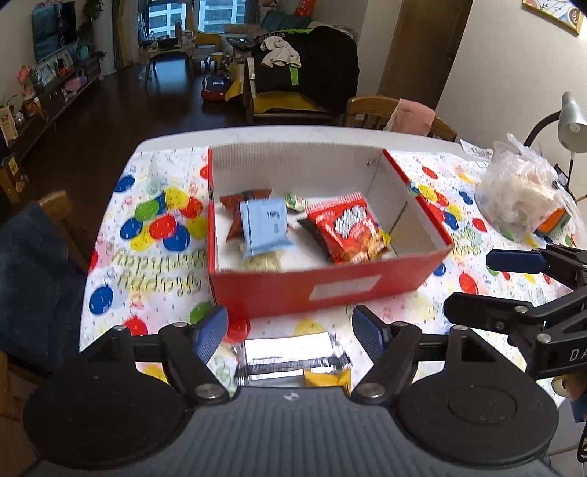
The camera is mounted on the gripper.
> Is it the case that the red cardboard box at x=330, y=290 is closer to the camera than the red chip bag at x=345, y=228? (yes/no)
yes
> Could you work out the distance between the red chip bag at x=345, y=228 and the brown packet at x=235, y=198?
16.1 cm
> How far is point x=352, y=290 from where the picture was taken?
30.7 cm
